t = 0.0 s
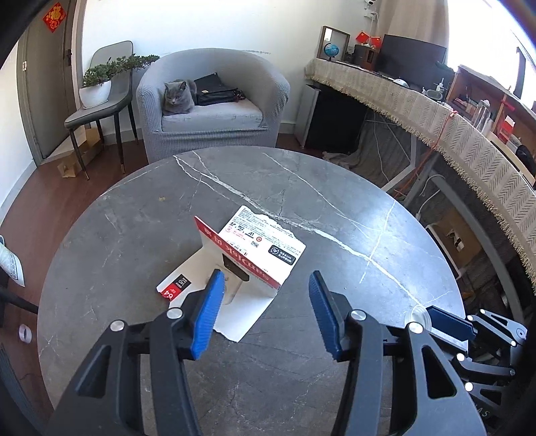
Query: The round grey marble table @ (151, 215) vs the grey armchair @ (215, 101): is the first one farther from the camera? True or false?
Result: false
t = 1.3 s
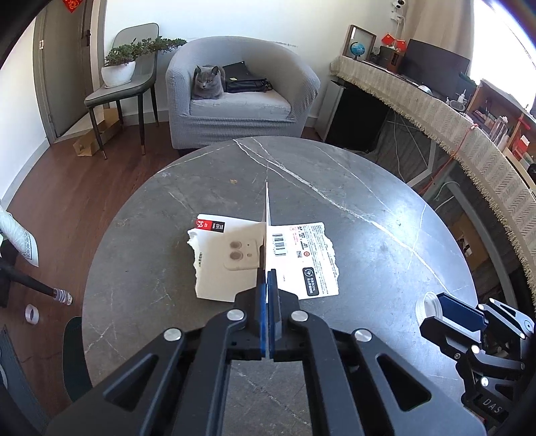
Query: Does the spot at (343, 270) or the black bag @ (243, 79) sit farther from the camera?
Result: the black bag @ (243, 79)
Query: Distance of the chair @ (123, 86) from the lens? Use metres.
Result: 0.731 metres
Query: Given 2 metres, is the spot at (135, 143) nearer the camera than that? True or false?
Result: true
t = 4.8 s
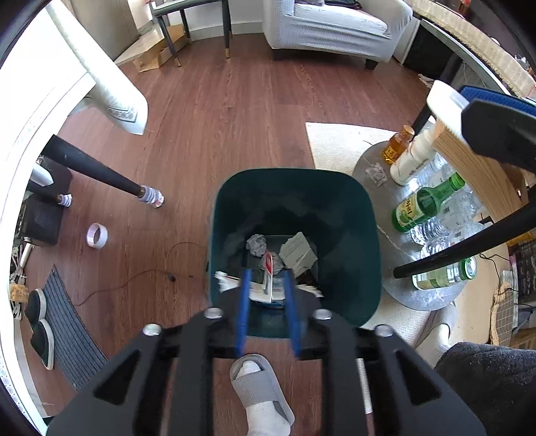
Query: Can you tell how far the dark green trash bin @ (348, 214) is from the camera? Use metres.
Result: 0.328 metres
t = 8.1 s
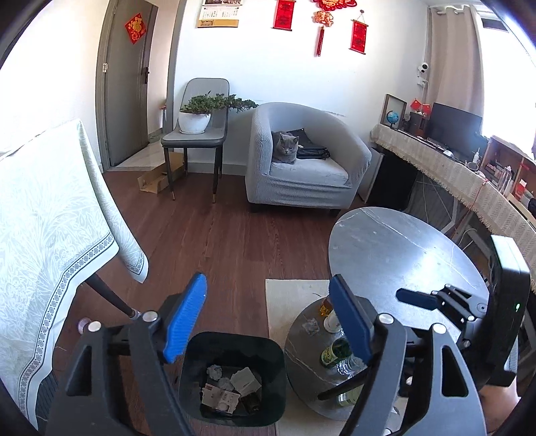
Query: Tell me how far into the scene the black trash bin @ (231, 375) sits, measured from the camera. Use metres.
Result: 0.524 metres
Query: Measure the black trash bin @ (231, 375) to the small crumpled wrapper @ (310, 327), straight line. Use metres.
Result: 0.308 metres
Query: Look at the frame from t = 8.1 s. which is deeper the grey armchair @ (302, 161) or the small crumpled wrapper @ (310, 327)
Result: the grey armchair
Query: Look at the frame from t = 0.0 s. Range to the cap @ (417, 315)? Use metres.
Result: 0.124 metres
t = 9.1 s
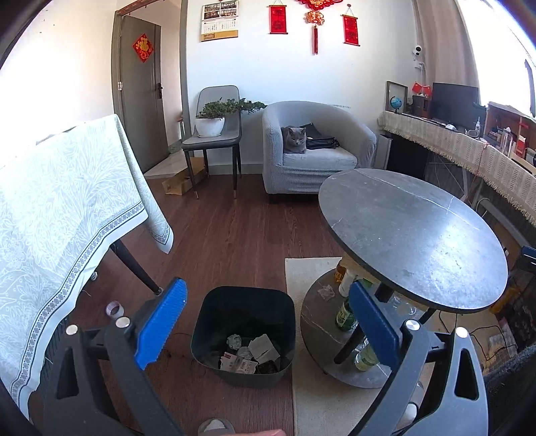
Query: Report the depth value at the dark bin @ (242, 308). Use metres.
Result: 0.544 metres
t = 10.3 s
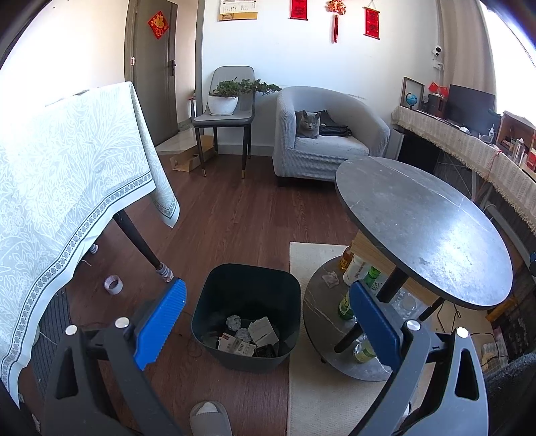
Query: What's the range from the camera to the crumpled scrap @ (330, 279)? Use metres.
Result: 0.641 metres
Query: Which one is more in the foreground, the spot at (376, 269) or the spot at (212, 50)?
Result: the spot at (376, 269)
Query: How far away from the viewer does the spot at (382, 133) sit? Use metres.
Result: 1.003 metres
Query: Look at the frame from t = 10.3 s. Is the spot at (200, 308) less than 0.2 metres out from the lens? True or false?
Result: false
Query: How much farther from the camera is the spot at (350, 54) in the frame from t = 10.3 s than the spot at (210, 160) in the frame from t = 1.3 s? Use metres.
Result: 0.913 metres
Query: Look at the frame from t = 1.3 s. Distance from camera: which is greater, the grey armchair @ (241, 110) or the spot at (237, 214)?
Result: the grey armchair @ (241, 110)
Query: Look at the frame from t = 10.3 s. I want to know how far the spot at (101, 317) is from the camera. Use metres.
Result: 0.560 metres
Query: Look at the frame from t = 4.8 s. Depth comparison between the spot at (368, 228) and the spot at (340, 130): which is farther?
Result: the spot at (340, 130)
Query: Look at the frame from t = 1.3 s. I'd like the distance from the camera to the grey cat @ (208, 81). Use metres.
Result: 0.683 metres
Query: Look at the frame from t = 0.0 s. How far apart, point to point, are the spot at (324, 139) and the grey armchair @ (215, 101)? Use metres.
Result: 0.869 metres
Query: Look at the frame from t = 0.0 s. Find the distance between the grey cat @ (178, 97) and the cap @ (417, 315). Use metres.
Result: 0.960 metres
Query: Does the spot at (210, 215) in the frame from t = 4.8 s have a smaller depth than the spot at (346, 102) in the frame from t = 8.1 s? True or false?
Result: true
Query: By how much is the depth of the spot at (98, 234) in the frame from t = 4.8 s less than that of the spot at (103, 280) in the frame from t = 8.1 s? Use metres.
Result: 0.199 metres
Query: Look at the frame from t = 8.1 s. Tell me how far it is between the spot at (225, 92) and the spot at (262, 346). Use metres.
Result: 1.510 metres
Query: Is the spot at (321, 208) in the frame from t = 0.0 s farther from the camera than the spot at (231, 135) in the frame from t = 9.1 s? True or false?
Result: false
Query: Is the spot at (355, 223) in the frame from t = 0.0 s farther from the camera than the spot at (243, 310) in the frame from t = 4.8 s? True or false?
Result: true
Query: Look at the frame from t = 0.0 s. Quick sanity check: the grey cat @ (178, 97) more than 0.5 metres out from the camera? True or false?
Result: true
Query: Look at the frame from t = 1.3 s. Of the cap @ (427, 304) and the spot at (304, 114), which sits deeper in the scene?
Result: the spot at (304, 114)
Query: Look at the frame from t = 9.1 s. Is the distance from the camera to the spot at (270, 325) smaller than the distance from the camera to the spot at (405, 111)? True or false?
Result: true
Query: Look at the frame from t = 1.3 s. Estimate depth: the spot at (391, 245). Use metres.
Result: 0.204 metres
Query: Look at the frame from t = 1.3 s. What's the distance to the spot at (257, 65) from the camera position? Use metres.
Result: 0.992 metres
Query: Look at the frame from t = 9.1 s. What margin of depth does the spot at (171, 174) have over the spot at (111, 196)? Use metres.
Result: 1.580 metres
